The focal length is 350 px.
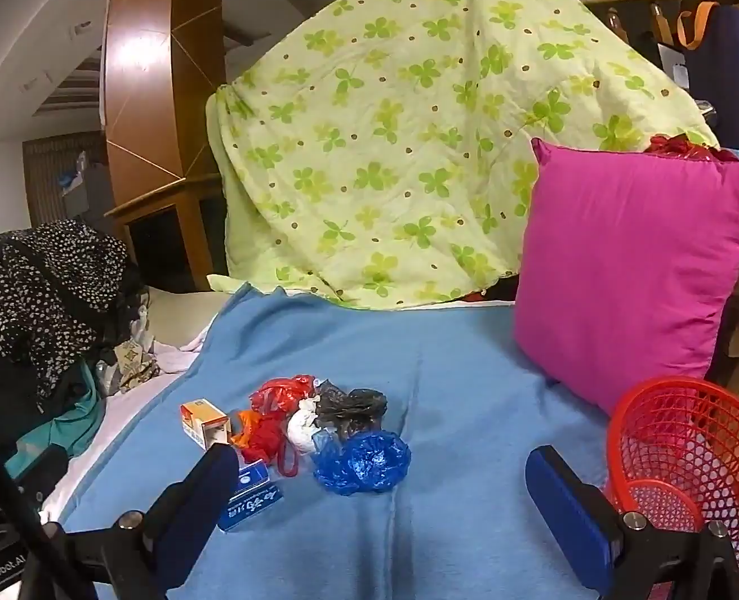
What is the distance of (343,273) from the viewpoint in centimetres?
99.1

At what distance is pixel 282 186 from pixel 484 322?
760mm

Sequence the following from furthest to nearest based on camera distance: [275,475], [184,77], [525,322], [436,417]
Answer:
[184,77], [525,322], [436,417], [275,475]

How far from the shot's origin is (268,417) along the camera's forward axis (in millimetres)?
469

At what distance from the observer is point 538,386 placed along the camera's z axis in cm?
47.4

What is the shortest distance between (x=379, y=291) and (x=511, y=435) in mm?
623

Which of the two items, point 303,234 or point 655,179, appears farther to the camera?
point 303,234

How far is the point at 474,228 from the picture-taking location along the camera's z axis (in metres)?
0.980

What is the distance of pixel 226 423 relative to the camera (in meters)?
0.456

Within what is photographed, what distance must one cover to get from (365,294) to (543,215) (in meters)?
0.582

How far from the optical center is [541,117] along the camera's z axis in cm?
62.9

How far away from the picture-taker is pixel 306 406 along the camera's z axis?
425 mm

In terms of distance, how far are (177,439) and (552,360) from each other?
2.033 ft

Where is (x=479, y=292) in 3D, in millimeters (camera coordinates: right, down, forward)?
(312, -26, 952)

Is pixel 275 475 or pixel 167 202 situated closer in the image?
pixel 275 475

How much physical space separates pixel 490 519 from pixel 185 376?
67.2cm

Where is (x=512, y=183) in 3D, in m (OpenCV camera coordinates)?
(0.351, -0.300, 0.782)

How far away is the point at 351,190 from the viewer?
1.069m

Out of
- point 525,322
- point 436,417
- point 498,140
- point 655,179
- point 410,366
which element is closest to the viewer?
point 655,179

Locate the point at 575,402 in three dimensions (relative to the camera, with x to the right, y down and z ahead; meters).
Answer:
(0.310, 0.145, 0.437)

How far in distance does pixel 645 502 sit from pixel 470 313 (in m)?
0.585

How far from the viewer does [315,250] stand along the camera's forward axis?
39.48 inches

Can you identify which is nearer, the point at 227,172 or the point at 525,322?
the point at 525,322
